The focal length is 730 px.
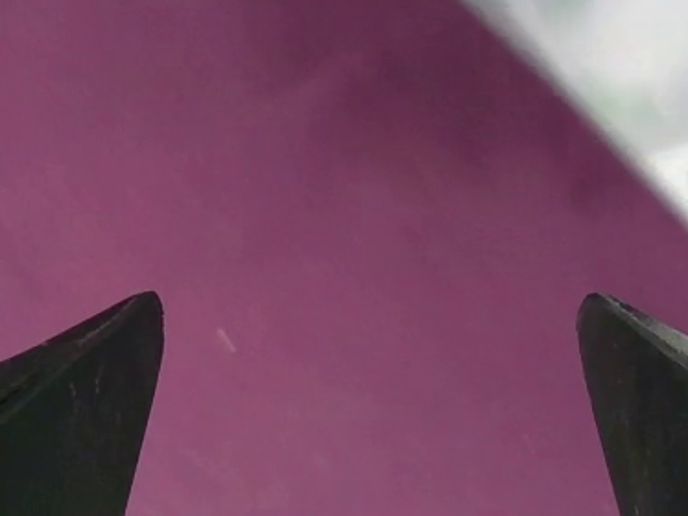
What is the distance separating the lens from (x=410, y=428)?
0.797 ft

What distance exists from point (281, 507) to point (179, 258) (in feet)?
0.43

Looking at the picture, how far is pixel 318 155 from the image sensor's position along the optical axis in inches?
6.99

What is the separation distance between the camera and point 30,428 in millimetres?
96

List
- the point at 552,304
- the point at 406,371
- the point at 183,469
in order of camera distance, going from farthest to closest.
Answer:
the point at 183,469 > the point at 406,371 > the point at 552,304

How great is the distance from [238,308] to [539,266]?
0.295 feet

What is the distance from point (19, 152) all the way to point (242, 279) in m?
0.07

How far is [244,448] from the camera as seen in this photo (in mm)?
271

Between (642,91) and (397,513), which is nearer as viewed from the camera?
(642,91)

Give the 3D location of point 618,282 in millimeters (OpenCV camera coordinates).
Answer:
(71, 6, 186)

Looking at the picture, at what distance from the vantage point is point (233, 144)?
7.11 inches

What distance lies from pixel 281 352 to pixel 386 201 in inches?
2.81

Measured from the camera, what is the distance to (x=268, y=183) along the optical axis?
0.19 m

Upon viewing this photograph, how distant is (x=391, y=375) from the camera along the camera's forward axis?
0.23 metres

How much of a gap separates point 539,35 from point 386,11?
0.03m

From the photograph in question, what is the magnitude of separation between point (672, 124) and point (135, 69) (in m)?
0.12

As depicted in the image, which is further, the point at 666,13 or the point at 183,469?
the point at 183,469

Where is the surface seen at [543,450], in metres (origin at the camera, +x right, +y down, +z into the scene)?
(0.065, 0.063, 0.237)

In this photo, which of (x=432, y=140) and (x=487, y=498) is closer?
(x=432, y=140)

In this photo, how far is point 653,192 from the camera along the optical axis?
0.17 metres

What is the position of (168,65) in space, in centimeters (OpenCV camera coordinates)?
(-4.1, -4.5, 16.9)

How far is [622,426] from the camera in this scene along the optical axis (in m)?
0.12

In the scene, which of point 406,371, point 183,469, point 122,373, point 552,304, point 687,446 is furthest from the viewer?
point 183,469
